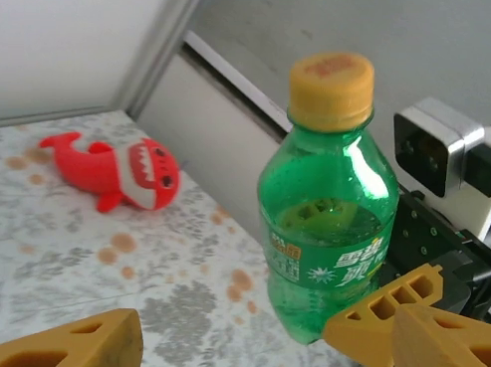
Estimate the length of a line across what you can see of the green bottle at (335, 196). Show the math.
Real span: about 5.9 cm
Opposite edges: (259, 204), (397, 190)
Apparent span = sqrt((397 - 259)^2 + (204 - 190)^2) = 139 px
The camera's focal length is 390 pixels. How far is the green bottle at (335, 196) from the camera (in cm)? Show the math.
Depth = focal length * real span / apparent span = 390 * 5.9 / 139 = 16.6 cm
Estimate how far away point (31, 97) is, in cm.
70.8
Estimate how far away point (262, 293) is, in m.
0.712
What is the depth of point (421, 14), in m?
0.696
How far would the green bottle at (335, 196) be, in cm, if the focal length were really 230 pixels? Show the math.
Depth = focal length * real span / apparent span = 230 * 5.9 / 139 = 9.8 cm
